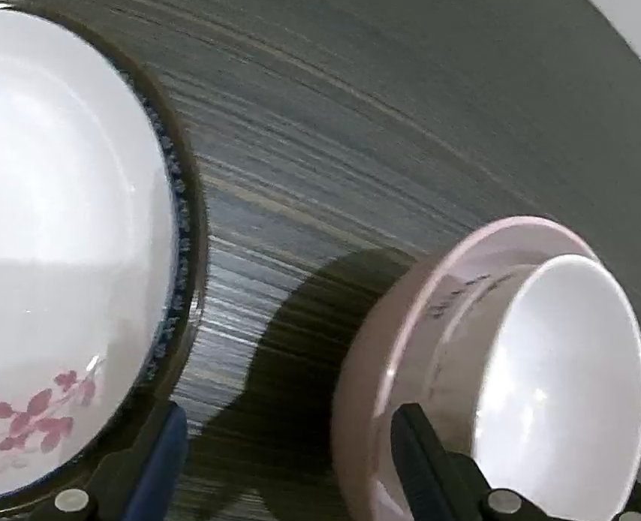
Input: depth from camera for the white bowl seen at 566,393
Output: Estimated at 15.5 cm.
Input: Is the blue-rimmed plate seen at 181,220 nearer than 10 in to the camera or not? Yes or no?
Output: yes
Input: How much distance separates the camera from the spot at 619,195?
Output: Roughly 29.5 cm.
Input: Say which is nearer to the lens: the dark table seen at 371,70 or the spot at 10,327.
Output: The spot at 10,327, it seems.
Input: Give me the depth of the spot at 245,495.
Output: Estimated at 14.5 cm.
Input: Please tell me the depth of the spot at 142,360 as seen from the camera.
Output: I'd say 12.8 cm.
